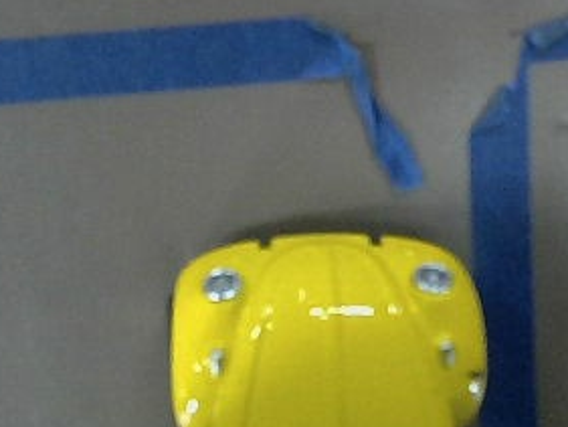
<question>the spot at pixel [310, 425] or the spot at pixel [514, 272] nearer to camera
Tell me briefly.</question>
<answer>The spot at pixel [310, 425] is closest.</answer>
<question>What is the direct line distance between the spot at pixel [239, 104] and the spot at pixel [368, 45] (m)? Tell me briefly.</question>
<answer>Roughly 0.023 meters.</answer>
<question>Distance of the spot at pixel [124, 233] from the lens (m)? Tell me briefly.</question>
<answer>I'd say 0.155 meters.</answer>
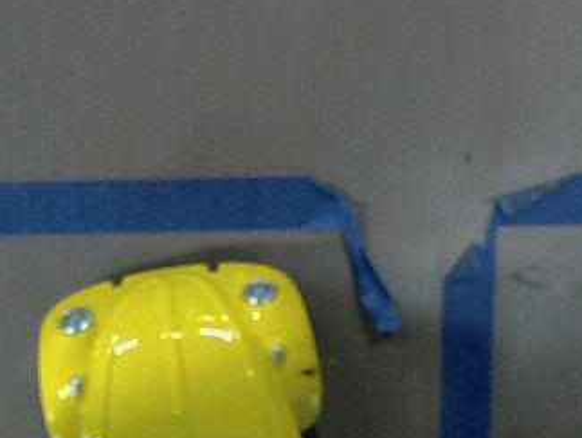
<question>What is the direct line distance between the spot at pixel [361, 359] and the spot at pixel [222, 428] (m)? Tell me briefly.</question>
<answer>Roughly 0.039 meters.</answer>
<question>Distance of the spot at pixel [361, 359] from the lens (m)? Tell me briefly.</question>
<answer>I'd say 0.166 meters.</answer>
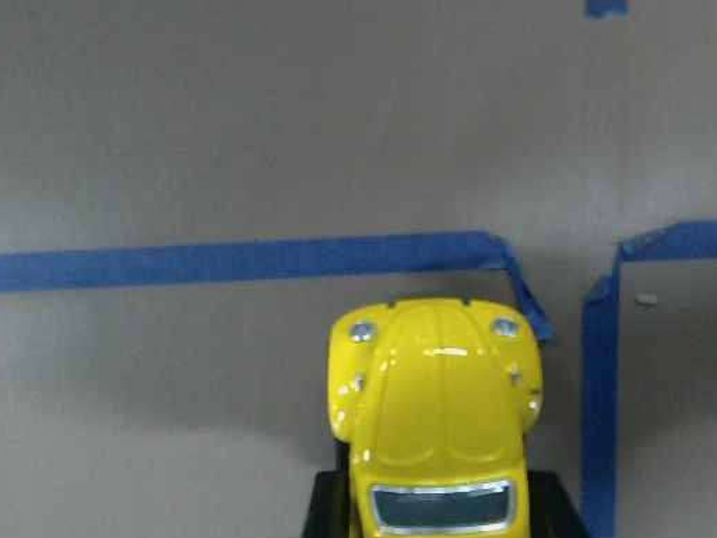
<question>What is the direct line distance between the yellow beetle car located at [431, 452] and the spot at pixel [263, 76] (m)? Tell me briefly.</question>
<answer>Roughly 0.098 meters.</answer>
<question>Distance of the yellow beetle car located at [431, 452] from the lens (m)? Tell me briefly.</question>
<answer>I'd say 0.129 meters.</answer>
